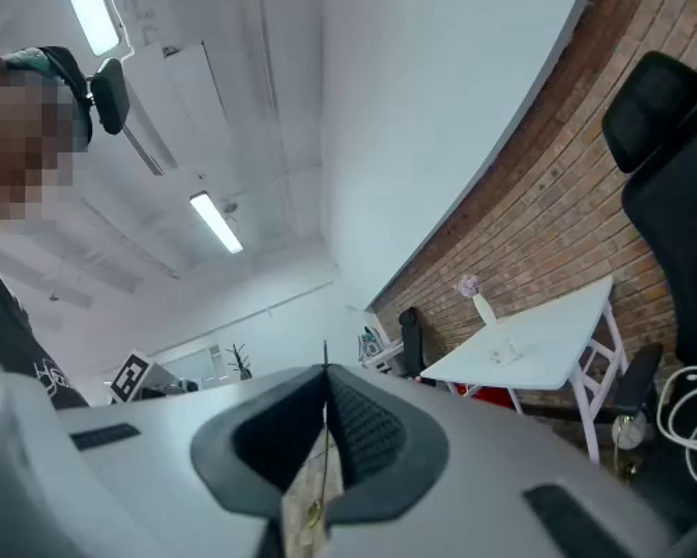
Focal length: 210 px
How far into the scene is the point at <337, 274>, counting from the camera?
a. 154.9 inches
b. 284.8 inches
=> a
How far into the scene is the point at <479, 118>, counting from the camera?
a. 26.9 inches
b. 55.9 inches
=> a
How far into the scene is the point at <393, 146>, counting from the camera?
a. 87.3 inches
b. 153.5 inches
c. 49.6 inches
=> c
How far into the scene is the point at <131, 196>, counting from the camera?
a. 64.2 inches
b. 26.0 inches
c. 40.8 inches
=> a
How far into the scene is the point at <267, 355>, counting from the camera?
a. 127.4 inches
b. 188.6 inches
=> a
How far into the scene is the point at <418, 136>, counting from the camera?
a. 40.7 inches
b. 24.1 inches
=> a
